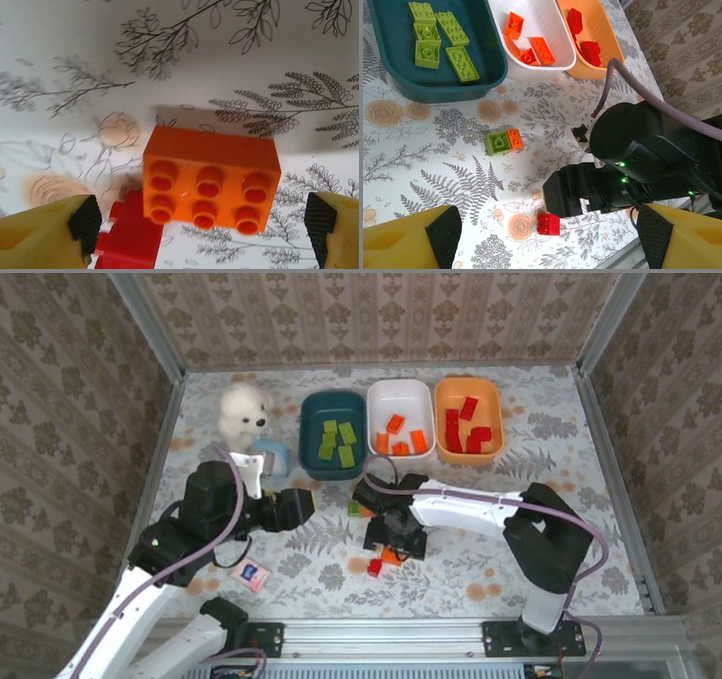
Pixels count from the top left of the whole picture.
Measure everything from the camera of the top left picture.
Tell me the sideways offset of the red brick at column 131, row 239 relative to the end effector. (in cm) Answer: left: 3 cm
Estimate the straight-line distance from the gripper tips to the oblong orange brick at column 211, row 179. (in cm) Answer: approx. 1 cm
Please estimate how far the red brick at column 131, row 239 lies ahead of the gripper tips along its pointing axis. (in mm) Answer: approx. 5 mm
